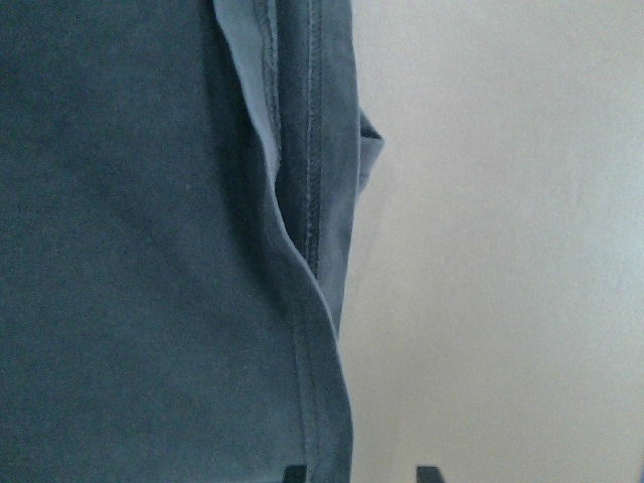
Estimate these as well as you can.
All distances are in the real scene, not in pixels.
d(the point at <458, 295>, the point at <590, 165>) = 0.112 m
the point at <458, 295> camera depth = 0.232 m
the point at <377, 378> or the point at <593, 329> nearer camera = the point at <377, 378>
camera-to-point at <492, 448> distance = 0.240 m
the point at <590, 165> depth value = 0.261 m
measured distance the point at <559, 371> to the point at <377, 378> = 0.111 m
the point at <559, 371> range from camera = 0.255 m
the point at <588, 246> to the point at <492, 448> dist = 0.123 m
